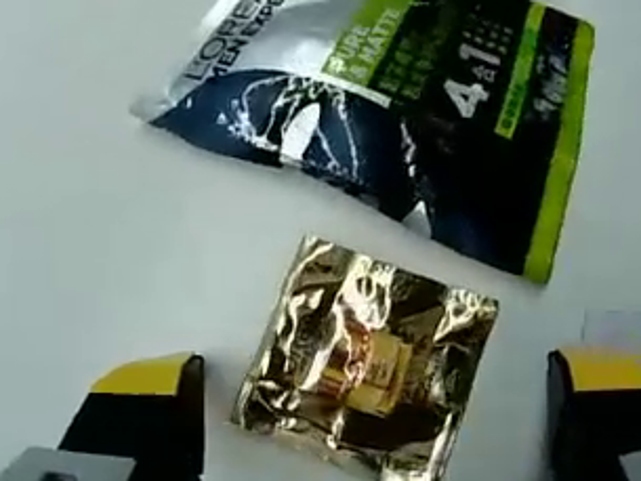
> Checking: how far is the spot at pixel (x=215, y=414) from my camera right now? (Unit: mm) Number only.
127
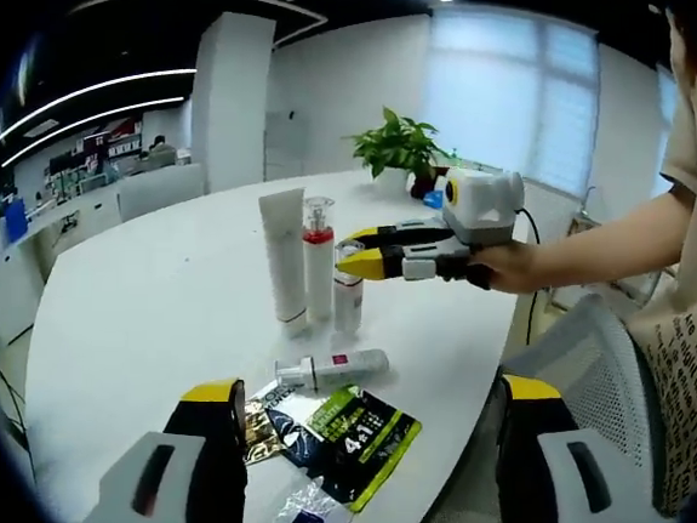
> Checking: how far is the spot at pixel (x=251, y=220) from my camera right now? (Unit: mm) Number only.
701
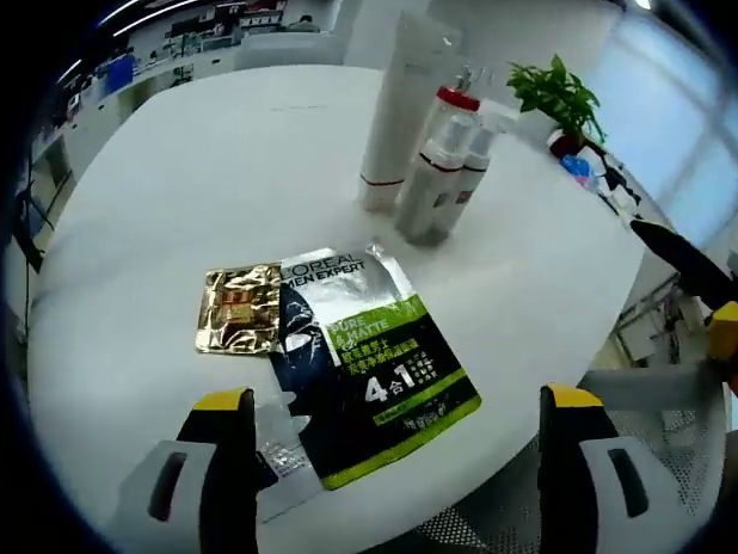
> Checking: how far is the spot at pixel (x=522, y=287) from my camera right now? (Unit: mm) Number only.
224
